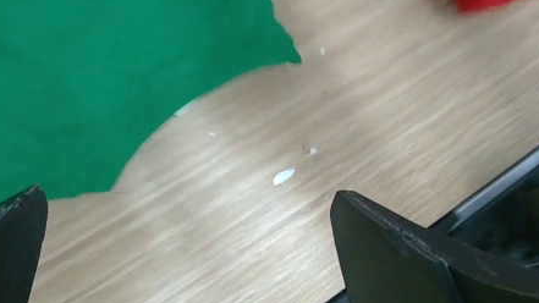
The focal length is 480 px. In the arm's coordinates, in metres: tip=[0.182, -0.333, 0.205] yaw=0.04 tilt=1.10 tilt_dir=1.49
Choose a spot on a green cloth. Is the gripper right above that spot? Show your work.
Green cloth: at (106, 1)
Spot straight below the gripper: (133, 227)
Error right in the picture ~ -0.025 m
Error up in the picture ~ 0.161 m
Picture right, in the arm's axes = (cos(yaw), sin(yaw)) = (cos(0.04), sin(0.04)) = (0.999, 0.040)
Picture up, in the arm's axes = (-sin(yaw), cos(yaw)) = (-0.040, 0.999)
Move = error right * picture right + error up * picture up = -0.025 * (0.999, 0.040) + 0.161 * (-0.040, 0.999) = (-0.031, 0.160) m
New position = tip + move = (0.182, -0.333) + (-0.031, 0.160) = (0.151, -0.173) m
Length of the move = sqrt((-0.031)**2 + 0.160**2) = 0.163 m
Lined up (within 0.02 m)? 0.163 >= 0.02, so no
